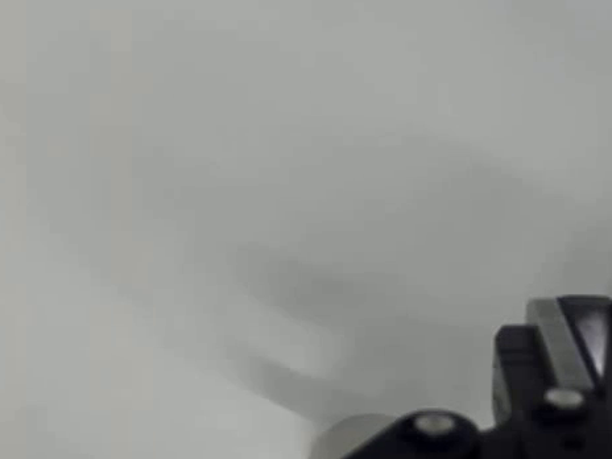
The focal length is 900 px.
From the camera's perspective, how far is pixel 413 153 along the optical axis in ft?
1.07

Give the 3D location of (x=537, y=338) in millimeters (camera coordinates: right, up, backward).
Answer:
(40, -19, -152)

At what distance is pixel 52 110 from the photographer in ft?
1.10

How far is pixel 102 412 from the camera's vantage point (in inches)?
15.04

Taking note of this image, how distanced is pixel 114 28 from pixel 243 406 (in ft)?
0.51

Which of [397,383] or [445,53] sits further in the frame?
[397,383]

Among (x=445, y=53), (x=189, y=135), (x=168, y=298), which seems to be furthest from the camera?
(x=168, y=298)

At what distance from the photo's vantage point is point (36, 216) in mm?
353

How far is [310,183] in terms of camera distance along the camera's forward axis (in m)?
0.34

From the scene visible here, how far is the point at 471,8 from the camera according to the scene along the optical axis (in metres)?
0.30

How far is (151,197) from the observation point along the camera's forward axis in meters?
0.34

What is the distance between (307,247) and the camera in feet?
1.13

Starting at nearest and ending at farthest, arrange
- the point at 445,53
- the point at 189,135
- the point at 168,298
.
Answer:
the point at 445,53 → the point at 189,135 → the point at 168,298

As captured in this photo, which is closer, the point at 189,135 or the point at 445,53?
the point at 445,53

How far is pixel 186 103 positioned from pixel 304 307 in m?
0.09

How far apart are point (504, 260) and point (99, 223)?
15.3 centimetres

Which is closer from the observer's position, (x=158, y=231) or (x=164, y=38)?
(x=164, y=38)

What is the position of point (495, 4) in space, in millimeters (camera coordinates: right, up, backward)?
(65, 76, -303)

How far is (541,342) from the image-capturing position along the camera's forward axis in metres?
0.15

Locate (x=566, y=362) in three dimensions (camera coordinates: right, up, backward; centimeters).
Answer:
(4.1, -2.1, -13.8)

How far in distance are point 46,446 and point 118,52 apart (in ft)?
0.56

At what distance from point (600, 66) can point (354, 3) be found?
3.47 inches

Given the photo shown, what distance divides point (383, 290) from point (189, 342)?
81 mm
